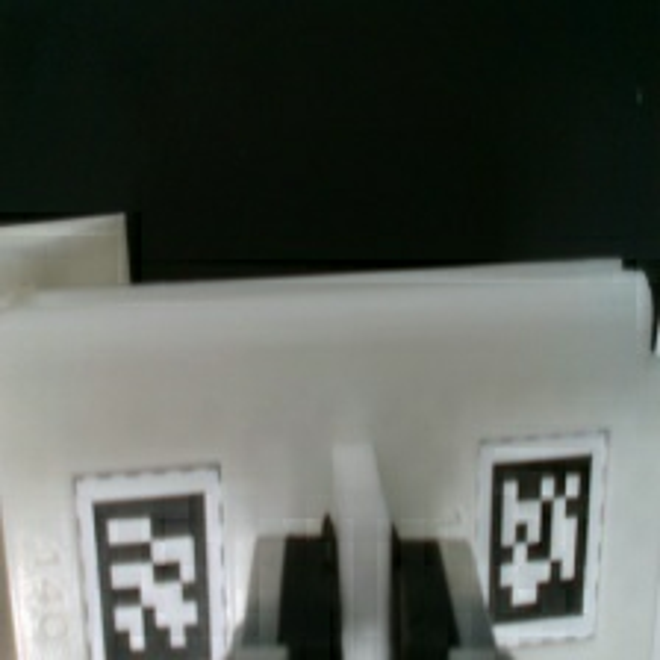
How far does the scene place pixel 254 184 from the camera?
135 millimetres

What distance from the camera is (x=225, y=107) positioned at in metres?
0.132

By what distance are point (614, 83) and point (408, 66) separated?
60 millimetres

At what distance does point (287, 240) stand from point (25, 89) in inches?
2.99

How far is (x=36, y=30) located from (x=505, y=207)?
135 millimetres

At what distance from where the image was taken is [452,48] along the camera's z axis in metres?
0.132

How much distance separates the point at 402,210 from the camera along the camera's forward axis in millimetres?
137

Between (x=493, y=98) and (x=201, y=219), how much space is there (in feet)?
0.284

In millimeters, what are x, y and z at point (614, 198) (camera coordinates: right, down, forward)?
(83, -21, 139)

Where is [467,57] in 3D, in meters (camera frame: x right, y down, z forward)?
(0.038, -0.043, 0.132)

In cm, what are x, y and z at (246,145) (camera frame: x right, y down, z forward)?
(-2.5, -2.9, 13.4)

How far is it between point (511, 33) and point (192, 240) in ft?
0.318

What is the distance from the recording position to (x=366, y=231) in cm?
13.8

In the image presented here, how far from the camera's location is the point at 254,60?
5.15 inches

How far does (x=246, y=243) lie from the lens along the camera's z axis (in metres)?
0.137

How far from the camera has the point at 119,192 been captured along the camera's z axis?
13.4 centimetres

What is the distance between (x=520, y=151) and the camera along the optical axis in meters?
0.136

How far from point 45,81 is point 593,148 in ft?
0.514
